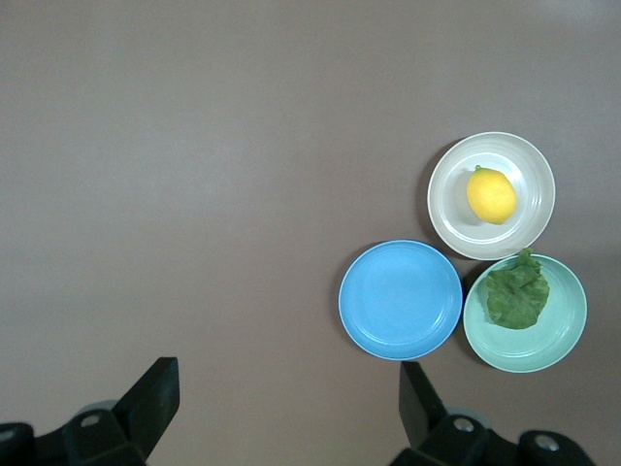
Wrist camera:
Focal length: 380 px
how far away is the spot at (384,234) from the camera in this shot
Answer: The depth is 0.612 meters.
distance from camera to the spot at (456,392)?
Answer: Maybe 0.639 meters.
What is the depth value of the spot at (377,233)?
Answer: The depth is 0.612 meters.
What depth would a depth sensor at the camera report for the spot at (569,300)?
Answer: Roughly 0.608 meters from the viewpoint.
